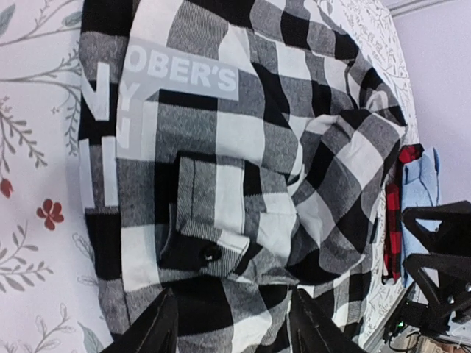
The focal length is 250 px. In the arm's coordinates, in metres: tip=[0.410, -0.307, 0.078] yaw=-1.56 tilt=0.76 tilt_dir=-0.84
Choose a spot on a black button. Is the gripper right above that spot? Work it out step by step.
Black button: at (211, 254)
Where the gripper would land: (183, 266)
Gap right in the picture ≈ 0.013 m
Gap up in the picture ≈ 0.008 m
Picture right, in the arm's axes = (cos(yaw), sin(yaw)) = (cos(-1.56), sin(-1.56)) = (0.011, -1.000)
Picture up, in the arm's axes = (-sin(yaw), cos(yaw)) = (1.000, 0.011)
Move = gap right * picture right + gap up * picture up = 0.013 * (0.011, -1.000) + 0.008 * (1.000, 0.011) = (0.008, -0.013) m
Target = tip + move = (0.410, -0.307) + (0.008, -0.013) = (0.418, -0.320) m
Distance to move = sqrt(0.008^2 + (-0.013)^2) = 0.015 m
Lined up (within 0.02 m)? 0.015 < 0.02, so yes
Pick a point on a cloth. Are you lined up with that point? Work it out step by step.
Cloth: at (246, 185)
Where the gripper would land: (183, 266)
Gap right in the picture ≈ 0.039 m
Gap up in the picture ≈ 0.046 m
Picture right, in the arm's axes = (cos(yaw), sin(yaw)) = (cos(-1.56), sin(-1.56)) = (0.011, -1.000)
Picture up, in the arm's axes = (-sin(yaw), cos(yaw)) = (1.000, 0.011)
Move = gap right * picture right + gap up * picture up = 0.039 * (0.011, -1.000) + 0.046 * (1.000, 0.011) = (0.046, -0.038) m
Target = tip + move = (0.410, -0.307) + (0.046, -0.038) = (0.456, -0.345) m
Distance to move = sqrt(0.046^2 + (-0.038)^2) = 0.060 m
Lined up (within 0.02 m)? 0.060 >= 0.02, so no
